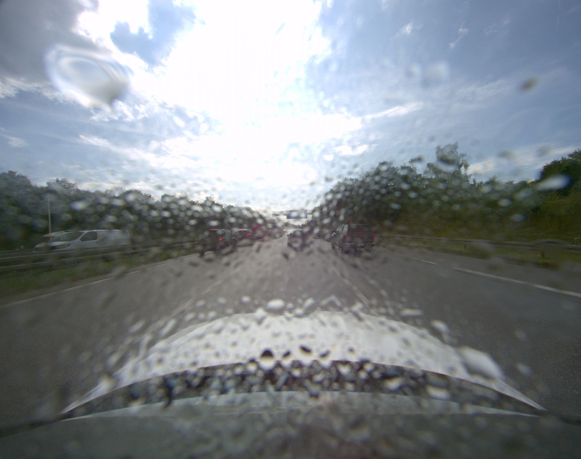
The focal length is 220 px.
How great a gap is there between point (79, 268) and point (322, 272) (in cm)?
835

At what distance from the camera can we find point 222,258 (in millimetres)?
11919

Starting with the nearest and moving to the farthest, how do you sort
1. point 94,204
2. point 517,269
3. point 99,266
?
point 517,269 < point 99,266 < point 94,204

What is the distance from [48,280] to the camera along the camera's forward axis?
6.29 metres

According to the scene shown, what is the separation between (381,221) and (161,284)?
119ft

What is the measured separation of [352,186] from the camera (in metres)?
57.8

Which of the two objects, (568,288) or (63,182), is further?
(63,182)

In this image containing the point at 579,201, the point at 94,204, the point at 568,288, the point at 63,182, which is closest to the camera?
the point at 568,288

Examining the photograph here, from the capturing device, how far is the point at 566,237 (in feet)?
42.9

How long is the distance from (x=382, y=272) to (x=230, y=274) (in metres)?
5.21

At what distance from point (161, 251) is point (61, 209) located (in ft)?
198

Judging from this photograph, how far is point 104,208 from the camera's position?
211 ft

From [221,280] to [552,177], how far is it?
79890 millimetres

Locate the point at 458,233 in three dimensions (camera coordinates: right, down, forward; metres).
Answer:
(15.82, 0.51, 20.96)

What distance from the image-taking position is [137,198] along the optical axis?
7255cm

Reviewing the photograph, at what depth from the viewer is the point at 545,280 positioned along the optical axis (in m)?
5.89

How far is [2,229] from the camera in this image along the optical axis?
27.4 meters

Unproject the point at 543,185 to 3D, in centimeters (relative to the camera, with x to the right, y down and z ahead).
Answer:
(6206, -1048, 5430)

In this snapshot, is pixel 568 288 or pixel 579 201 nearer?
pixel 568 288

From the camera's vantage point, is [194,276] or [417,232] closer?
[194,276]

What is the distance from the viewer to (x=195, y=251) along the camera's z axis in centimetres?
1520

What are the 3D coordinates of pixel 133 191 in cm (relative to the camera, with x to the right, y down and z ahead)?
(-5423, -1204, 7306)

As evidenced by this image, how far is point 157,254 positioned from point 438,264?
13.3 metres
